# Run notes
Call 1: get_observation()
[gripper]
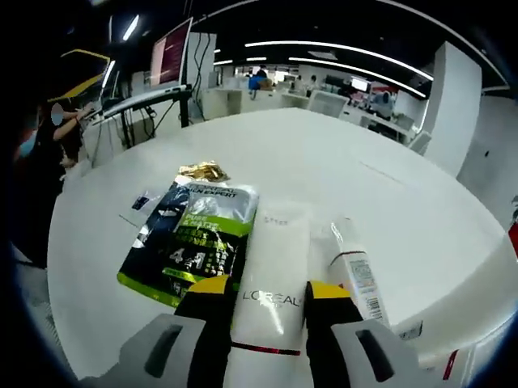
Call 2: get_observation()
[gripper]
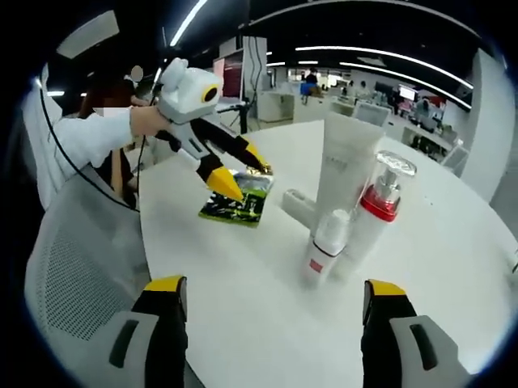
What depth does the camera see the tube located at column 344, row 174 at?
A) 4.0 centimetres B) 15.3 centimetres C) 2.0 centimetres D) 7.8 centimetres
B) 15.3 centimetres
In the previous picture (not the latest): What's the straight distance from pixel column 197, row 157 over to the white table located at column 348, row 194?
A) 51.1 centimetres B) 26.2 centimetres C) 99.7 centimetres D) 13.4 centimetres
B) 26.2 centimetres
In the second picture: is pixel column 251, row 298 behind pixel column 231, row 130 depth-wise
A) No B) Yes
A) No
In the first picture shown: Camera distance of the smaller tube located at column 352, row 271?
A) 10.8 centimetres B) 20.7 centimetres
A) 10.8 centimetres
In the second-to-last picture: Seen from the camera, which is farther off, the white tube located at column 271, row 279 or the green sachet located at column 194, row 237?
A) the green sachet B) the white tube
A) the green sachet
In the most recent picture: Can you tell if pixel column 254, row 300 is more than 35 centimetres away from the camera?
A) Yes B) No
B) No
